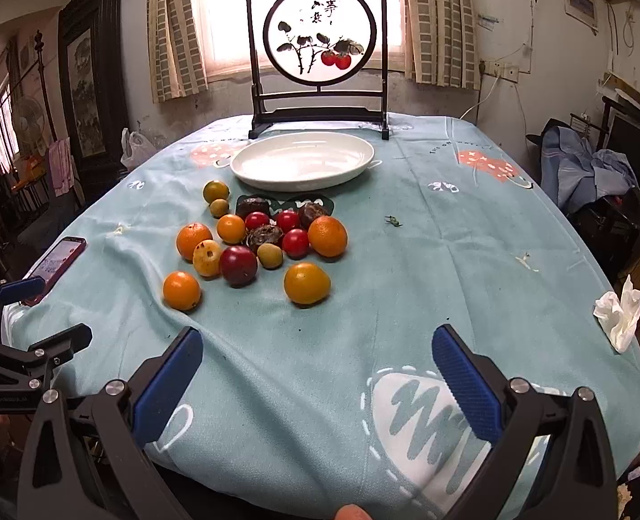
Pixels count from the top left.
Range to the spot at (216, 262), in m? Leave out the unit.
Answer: 0.276
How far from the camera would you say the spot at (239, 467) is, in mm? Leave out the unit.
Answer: 135
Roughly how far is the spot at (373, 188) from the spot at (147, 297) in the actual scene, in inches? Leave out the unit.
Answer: 13.7
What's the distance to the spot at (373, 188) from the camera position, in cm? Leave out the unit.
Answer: 41.5
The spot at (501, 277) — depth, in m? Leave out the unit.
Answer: 0.253
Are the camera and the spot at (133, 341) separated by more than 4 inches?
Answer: Yes
